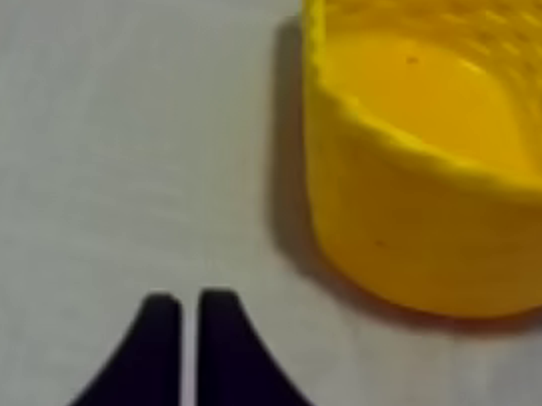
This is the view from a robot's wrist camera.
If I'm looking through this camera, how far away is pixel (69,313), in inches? Roughly 11 in from the viewpoint.
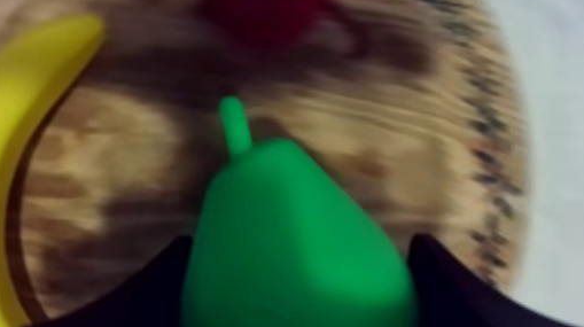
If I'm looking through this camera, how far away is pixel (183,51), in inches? Roughly 6 in from the viewpoint.
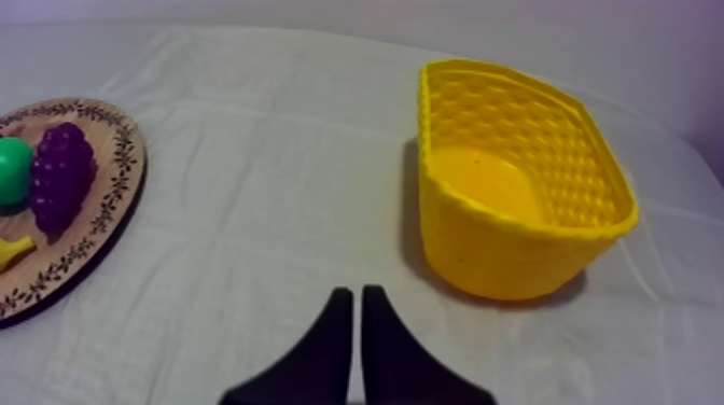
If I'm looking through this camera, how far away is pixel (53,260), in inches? Roughly 10 in from the viewpoint.
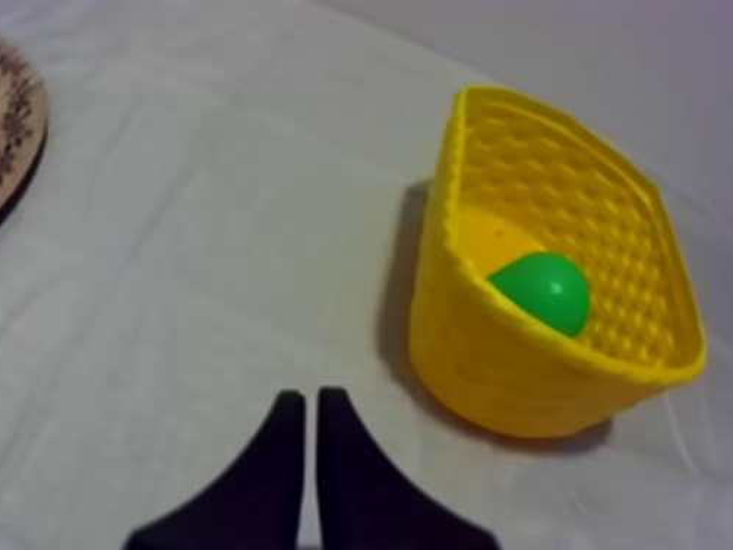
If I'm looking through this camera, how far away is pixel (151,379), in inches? Roughly 10 in from the viewpoint.
